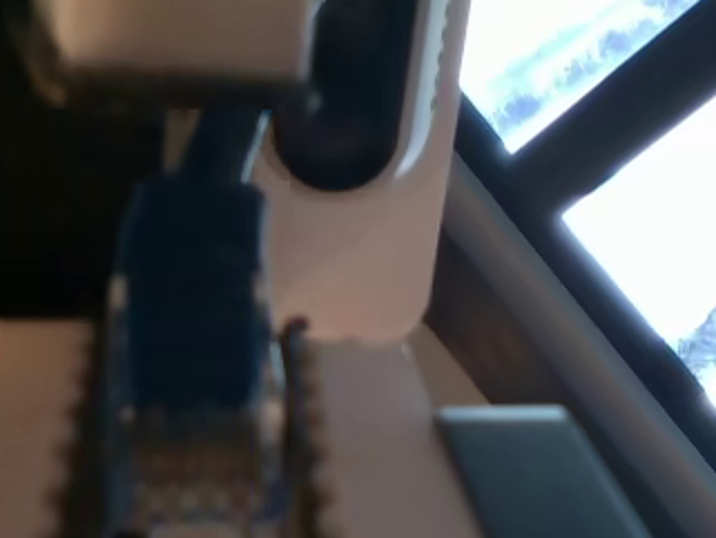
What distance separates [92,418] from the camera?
109mm

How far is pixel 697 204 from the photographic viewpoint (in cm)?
289.9

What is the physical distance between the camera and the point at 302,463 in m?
0.104

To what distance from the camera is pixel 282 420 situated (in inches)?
4.50

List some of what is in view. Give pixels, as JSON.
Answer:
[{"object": "cable", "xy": [190, 260]}]
